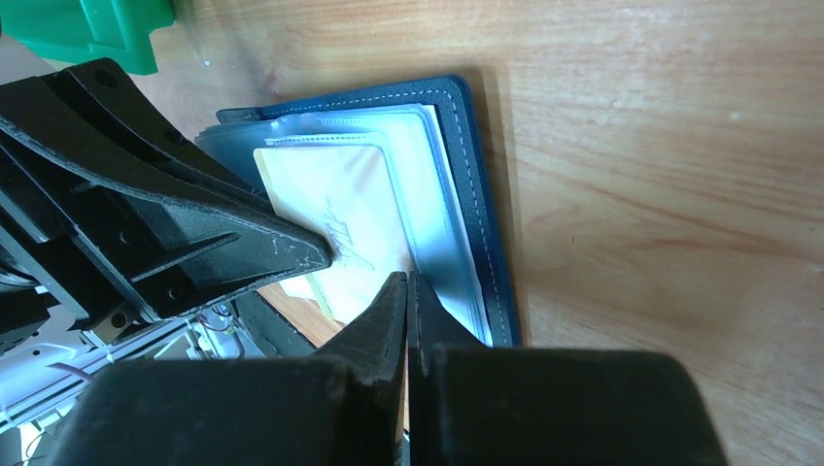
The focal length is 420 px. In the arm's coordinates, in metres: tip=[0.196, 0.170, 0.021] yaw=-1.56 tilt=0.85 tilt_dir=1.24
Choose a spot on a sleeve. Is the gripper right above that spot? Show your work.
Sleeve: pixel (439, 233)
Where the gripper would land: (422, 261)
Gap right in the picture ≈ 0.017 m
Gap up in the picture ≈ 0.027 m
Picture right, in the arm's axes = (cos(yaw), sin(yaw)) = (cos(-1.56), sin(-1.56)) = (0.011, -1.000)
Picture up, in the arm's axes = (-sin(yaw), cos(yaw)) = (1.000, 0.011)
Move = gap right × picture right + gap up × picture up = 0.017 × (0.011, -1.000) + 0.027 × (1.000, 0.011) = (0.027, -0.017) m
New position = tip + move = (0.196, 0.170) + (0.027, -0.017) = (0.223, 0.153) m
Length of the move = √(0.027² + (-0.017)²) = 0.032 m
Lined up (within 0.02 m)? 0.032 ≥ 0.02, so no
